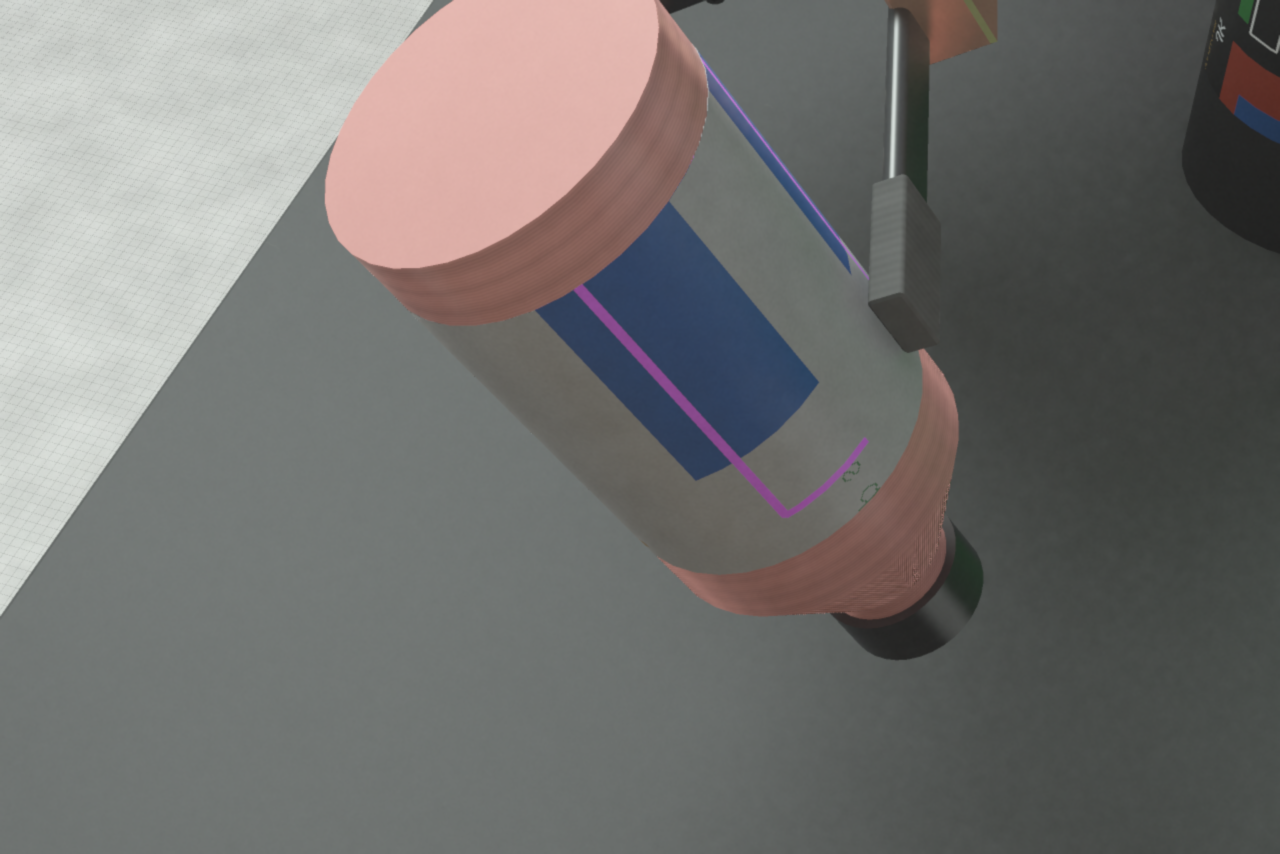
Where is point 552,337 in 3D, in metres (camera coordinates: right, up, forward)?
(-0.013, 0.014, 0.348)

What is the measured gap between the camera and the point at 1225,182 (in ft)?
2.304

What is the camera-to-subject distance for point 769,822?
56.1 cm

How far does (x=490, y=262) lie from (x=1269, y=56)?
0.395 m

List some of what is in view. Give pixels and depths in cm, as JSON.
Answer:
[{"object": "bottle", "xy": [660, 310], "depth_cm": 34.8}]

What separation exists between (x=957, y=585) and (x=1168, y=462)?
223 mm

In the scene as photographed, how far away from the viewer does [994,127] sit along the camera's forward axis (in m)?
0.744

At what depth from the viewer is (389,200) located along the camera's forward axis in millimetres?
352

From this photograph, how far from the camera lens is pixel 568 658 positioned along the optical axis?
1.952ft

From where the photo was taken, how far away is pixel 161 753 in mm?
574

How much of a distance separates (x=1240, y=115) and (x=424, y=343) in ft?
0.834

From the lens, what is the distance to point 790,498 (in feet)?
1.253

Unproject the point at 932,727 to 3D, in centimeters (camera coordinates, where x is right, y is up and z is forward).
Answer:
(7.5, -7.7, 58.0)

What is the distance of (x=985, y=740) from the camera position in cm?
57.8

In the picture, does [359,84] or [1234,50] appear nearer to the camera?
[1234,50]

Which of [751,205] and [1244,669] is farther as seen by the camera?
[1244,669]

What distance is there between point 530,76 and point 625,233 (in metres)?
0.032

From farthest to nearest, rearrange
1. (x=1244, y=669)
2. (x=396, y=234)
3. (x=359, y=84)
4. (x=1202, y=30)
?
(x=359, y=84) > (x=1202, y=30) > (x=1244, y=669) > (x=396, y=234)
